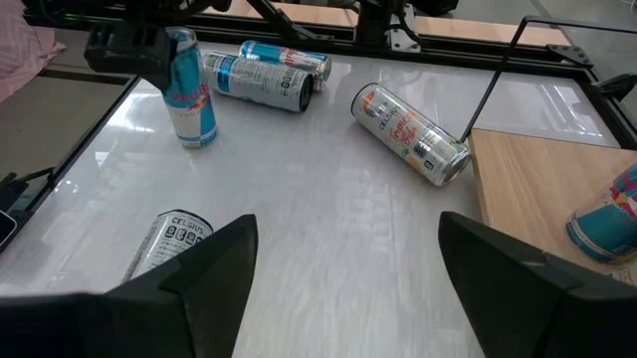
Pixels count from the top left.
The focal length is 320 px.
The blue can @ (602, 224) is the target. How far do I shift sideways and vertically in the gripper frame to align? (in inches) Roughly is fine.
right by 9 in, down by 3 in

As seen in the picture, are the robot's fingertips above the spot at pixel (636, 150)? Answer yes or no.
no

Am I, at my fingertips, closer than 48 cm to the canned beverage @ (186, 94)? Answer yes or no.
yes

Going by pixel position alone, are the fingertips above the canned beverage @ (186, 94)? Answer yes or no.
no

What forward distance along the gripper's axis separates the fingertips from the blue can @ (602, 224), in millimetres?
141 mm

